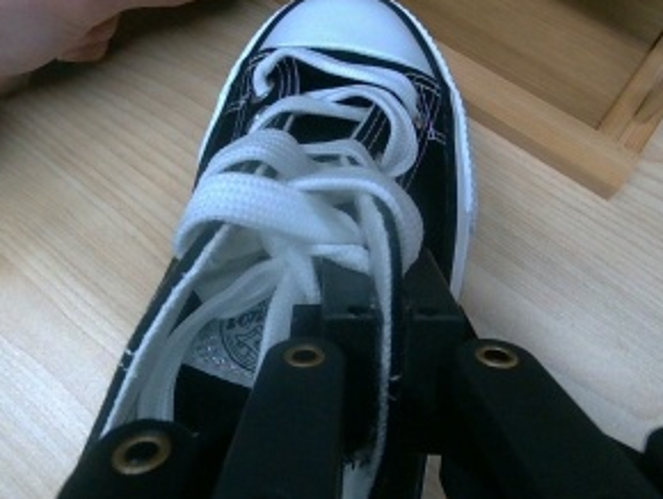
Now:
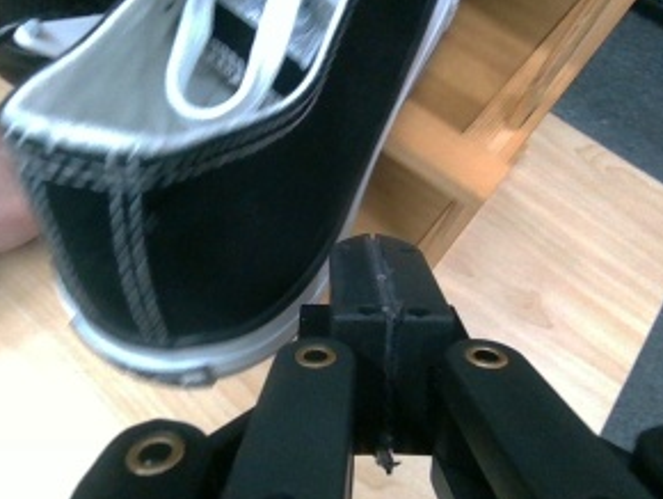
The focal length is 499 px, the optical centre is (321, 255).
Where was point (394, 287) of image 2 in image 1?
on the gripper
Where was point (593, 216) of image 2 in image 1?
out of view
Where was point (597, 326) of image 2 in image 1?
out of view
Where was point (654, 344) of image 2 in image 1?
out of view
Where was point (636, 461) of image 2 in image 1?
on the gripper
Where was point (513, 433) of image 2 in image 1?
on the gripper
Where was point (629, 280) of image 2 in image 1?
out of view
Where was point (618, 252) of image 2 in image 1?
out of view
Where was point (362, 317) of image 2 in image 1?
on the gripper
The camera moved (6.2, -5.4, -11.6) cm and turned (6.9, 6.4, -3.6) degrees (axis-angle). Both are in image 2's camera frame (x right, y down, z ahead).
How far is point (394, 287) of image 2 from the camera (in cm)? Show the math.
In image 1: it moves with the camera, so can't triangulate
Estimated depth ≈ 9.1 cm
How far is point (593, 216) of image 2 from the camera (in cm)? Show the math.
In image 1: out of view, so can't triangulate
Estimated depth ≈ 41.0 cm
